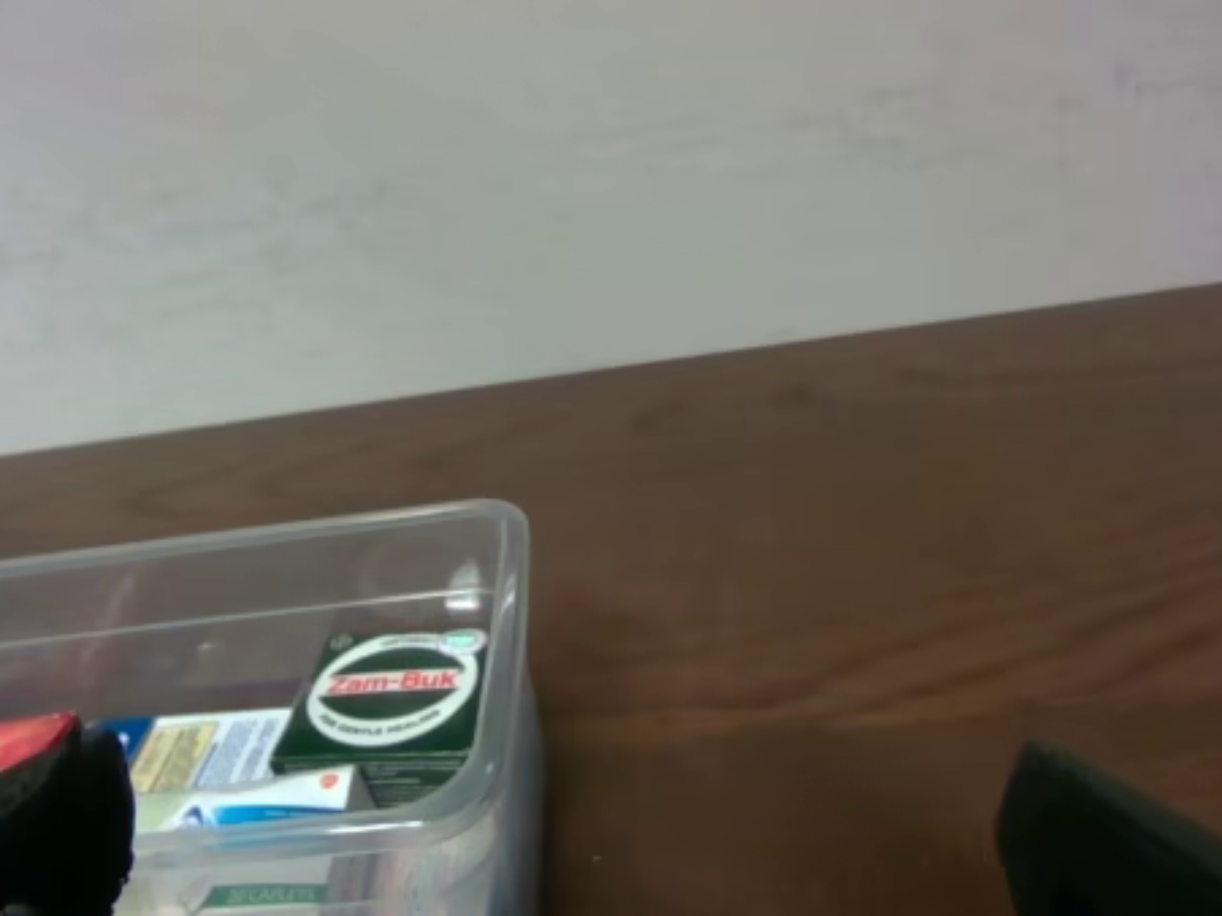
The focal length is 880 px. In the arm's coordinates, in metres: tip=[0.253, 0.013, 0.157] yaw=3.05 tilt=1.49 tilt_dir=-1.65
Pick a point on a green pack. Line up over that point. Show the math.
Green pack: pixel (388, 708)
Spot straight below the gripper: below the picture
Gap right in the picture ≈ -0.079 m
Gap up in the picture ≈ 0.141 m
Picture right, in the arm's axes = (cos(yaw), sin(yaw)) = (cos(3.05), sin(3.05)) = (-0.996, 0.091)
Picture up, in the arm's axes = (-sin(yaw), cos(yaw)) = (-0.091, -0.996)
Move = gap right · picture right + gap up · picture up = -0.079 · (-0.996, 0.091) + 0.141 · (-0.091, -0.996) = (0.066, -0.148) m
Target = tip + move = (0.253, 0.013) + (0.066, -0.148) = (0.319, -0.135) m
Distance to move = √(0.066² + (-0.148)²) = 0.162 m
Lined up before moving (within 0.02 m)? 0.162 ≥ 0.02, so no
